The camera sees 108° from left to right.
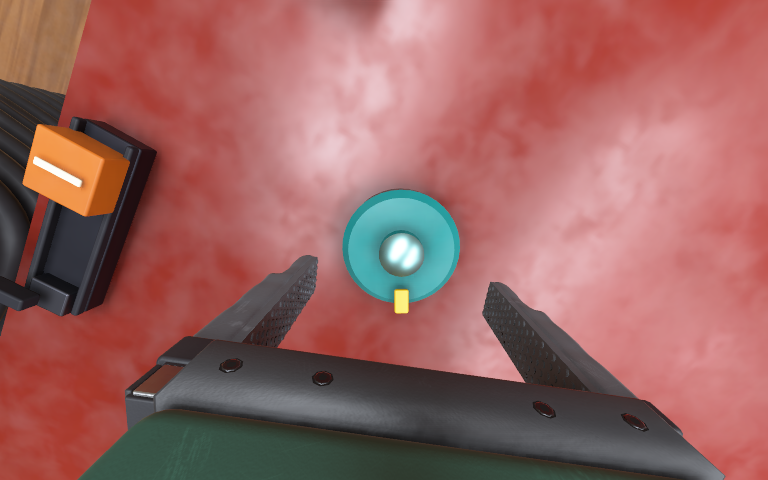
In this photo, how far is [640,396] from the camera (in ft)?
0.96

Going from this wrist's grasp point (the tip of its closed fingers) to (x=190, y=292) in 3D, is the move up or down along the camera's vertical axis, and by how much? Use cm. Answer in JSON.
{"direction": "down", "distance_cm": 2.2}

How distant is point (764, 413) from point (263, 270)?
535 millimetres

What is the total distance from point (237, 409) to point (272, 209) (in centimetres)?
22.4

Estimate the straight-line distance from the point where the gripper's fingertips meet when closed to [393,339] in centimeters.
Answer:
12.3

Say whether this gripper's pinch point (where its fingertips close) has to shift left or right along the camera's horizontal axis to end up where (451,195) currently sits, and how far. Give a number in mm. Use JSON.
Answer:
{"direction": "right", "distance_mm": 49}

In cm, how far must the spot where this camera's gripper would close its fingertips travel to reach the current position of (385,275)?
5.6

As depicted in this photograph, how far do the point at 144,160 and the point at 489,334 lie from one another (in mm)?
350

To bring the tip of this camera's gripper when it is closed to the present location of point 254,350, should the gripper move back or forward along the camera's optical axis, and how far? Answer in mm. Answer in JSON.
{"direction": "back", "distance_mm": 114}

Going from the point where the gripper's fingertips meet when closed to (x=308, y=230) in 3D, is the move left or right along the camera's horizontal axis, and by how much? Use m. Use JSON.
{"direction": "left", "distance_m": 0.081}

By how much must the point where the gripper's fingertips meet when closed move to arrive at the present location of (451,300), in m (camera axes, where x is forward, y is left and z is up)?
(0.089, -0.054, -0.029)

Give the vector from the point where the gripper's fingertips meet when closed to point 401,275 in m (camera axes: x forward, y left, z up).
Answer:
(0.041, -0.003, 0.002)

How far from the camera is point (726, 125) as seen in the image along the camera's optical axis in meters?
0.23

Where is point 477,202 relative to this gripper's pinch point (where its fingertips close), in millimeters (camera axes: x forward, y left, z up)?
(67, -72, 63)

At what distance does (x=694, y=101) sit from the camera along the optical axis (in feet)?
0.74

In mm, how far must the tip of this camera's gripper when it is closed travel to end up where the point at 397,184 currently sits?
102

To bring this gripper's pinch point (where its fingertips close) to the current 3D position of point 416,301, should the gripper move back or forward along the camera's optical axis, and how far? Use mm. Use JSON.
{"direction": "forward", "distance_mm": 91}

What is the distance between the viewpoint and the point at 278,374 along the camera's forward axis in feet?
0.20

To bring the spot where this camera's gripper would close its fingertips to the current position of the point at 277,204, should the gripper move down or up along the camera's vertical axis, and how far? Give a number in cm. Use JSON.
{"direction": "up", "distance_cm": 6.2}

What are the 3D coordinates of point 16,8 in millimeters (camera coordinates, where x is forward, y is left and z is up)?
(904, 1184, 746)
